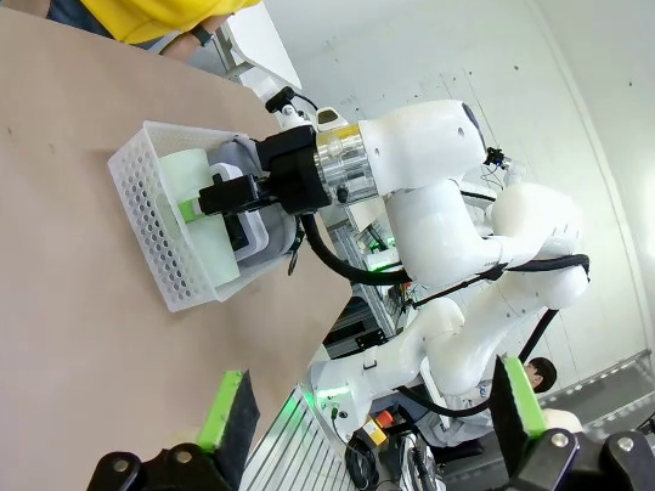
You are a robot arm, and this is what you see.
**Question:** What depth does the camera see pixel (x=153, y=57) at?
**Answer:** 65.3cm

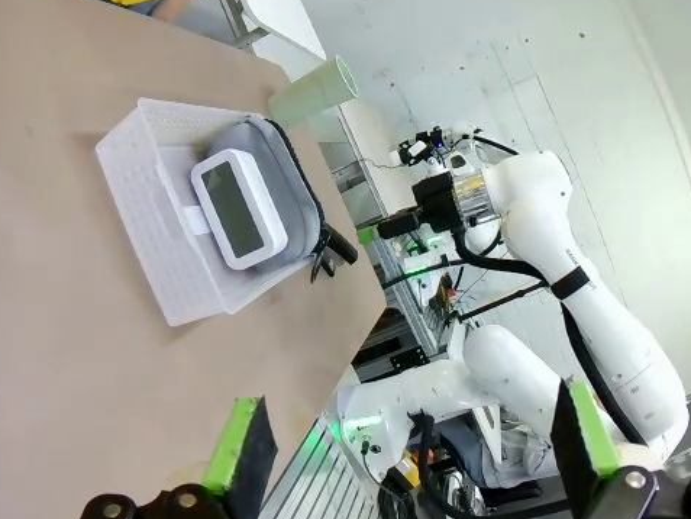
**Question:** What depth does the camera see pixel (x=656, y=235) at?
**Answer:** 312.9cm

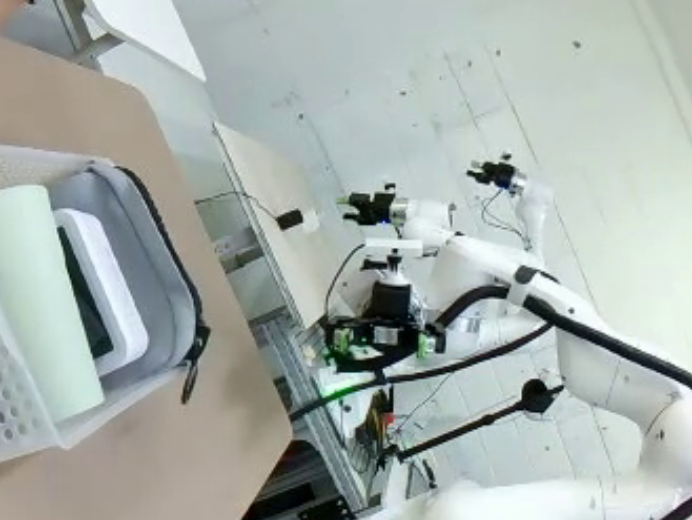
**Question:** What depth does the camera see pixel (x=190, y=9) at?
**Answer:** 351.9cm

